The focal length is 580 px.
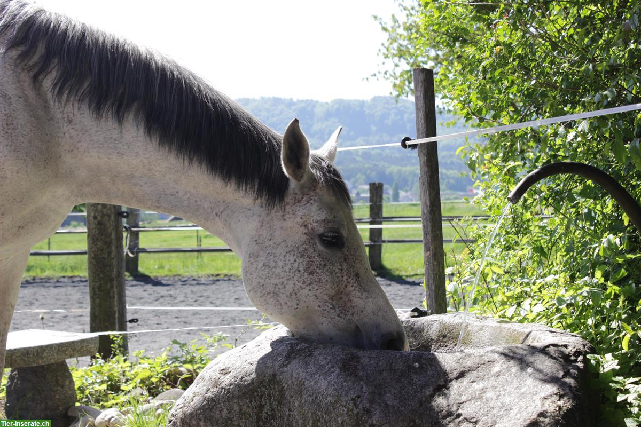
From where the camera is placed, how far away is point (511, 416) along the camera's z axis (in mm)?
1568

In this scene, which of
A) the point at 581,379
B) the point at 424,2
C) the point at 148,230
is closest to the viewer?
the point at 581,379

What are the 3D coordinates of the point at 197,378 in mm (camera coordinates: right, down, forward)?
(-478, 640, 2236)

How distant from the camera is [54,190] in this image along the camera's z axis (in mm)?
2326

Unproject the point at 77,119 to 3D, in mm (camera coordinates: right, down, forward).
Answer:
(-958, -371, 2268)

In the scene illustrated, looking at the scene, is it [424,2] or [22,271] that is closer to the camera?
[22,271]

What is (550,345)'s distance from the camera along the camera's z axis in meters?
1.93

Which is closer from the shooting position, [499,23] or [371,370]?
[371,370]

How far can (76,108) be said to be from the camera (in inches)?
89.1

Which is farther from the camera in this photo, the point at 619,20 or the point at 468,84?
the point at 468,84

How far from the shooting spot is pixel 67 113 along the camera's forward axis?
2.26 metres

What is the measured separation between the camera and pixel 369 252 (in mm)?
12562

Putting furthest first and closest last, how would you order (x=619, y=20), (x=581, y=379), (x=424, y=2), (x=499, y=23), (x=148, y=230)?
(x=148, y=230) > (x=424, y=2) > (x=499, y=23) > (x=619, y=20) > (x=581, y=379)

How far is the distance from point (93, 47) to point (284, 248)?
43.0 inches

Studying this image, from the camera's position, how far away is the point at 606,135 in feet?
7.73

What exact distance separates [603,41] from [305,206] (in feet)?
5.53

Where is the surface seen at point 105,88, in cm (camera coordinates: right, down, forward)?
(-84, -49, 225)

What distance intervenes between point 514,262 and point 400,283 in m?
7.93

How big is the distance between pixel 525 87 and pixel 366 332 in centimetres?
178

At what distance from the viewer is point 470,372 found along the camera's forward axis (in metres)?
1.76

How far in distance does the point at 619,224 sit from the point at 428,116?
52.6 inches

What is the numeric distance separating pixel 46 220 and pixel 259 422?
4.03 ft

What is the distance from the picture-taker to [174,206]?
2.39 meters
